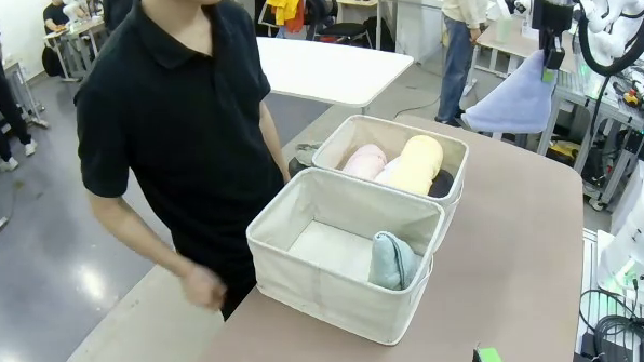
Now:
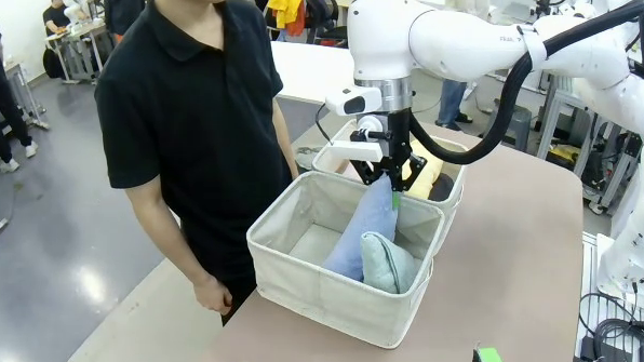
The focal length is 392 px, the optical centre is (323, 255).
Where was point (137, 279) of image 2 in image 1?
[137, 276]
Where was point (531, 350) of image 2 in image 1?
[531, 347]
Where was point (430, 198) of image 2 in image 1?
[430, 194]
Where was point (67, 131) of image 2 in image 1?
[67, 129]
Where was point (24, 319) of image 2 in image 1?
[24, 317]
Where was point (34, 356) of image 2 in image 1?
[34, 354]
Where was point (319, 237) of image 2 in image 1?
[318, 233]
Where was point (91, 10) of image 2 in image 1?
[90, 8]
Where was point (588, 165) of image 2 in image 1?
[588, 162]
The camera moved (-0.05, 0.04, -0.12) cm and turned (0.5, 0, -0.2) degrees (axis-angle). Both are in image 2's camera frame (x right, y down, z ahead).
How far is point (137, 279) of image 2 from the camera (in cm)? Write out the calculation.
Same point in image 1: (137, 276)
Lens distortion: too large to triangulate
Depth ≈ 188.7 cm
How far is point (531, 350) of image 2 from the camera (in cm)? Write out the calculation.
Same point in image 1: (531, 347)
Lens distortion: too large to triangulate
Depth ≈ 61.3 cm
